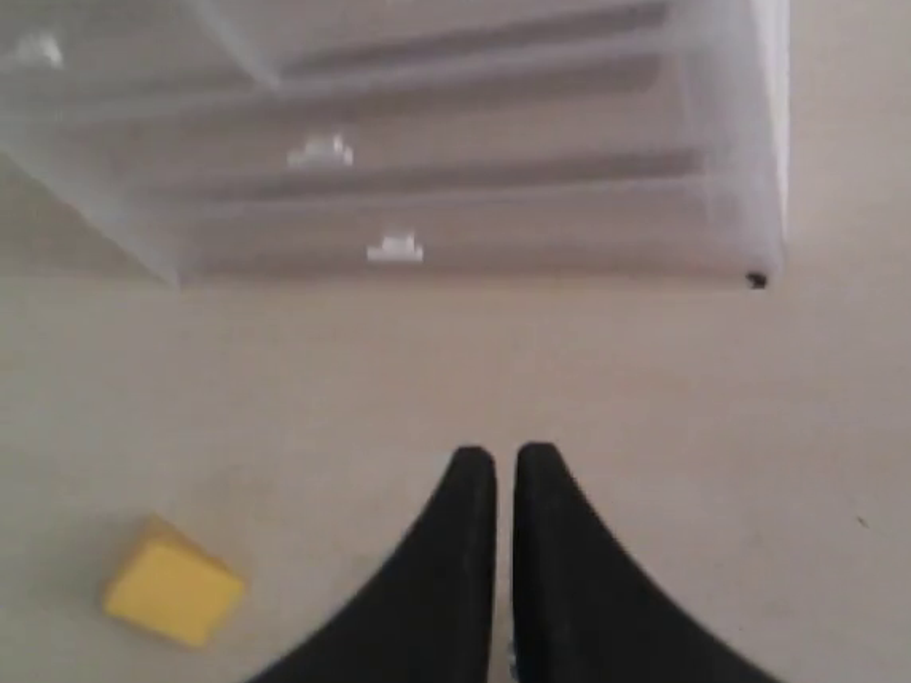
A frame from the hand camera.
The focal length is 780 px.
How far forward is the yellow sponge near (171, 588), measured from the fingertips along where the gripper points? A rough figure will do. Approximately 0.17 metres.
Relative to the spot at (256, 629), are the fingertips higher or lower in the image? Higher.
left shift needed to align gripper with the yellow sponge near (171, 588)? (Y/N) Y
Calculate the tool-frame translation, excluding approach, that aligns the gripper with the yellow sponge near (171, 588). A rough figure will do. 0.14 metres left; 0.16 metres down.
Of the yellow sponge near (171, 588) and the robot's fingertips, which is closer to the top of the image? The robot's fingertips.
